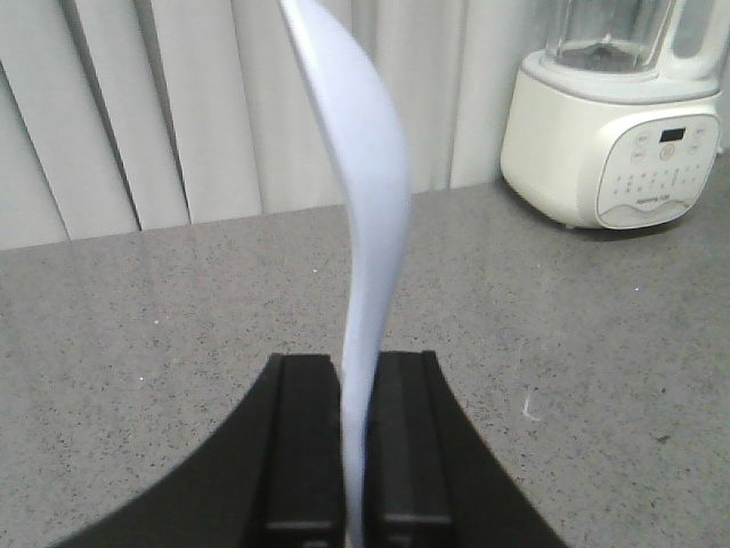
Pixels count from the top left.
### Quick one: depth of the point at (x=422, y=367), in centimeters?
10.6 cm.

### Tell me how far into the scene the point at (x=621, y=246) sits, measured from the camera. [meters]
0.675 m, roughly.

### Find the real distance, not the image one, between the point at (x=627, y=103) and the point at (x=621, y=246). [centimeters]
It's about 17.1 cm.

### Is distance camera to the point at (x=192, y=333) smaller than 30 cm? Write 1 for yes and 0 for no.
0

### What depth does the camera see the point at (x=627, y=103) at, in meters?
Estimated at 0.596 m.

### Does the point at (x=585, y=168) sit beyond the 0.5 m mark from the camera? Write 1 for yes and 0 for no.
1

